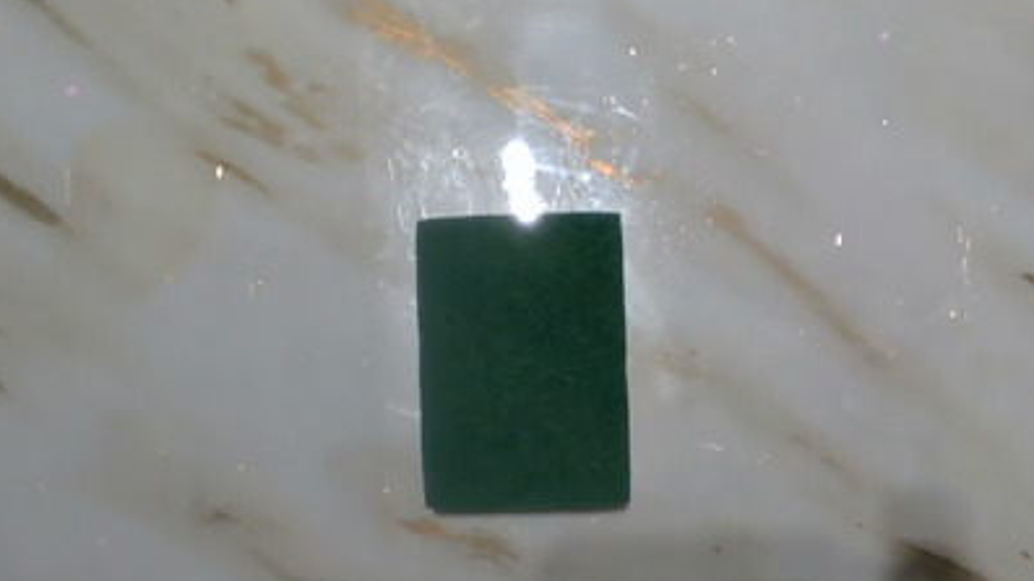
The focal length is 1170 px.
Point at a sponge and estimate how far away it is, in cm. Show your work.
Location: (519, 280)
Edge pixels: (518, 220), (527, 510)
Size in pixels = √((527 − 518)² + (510 − 220)²) = 290 px
Real size ≈ 9.8 cm
Distance from the camera = focal length × real size / size in pixels = 1170 × 9.8 / 290 = 39.5 cm
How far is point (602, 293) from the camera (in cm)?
39.6
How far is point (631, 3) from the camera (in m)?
0.42
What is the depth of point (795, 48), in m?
0.42
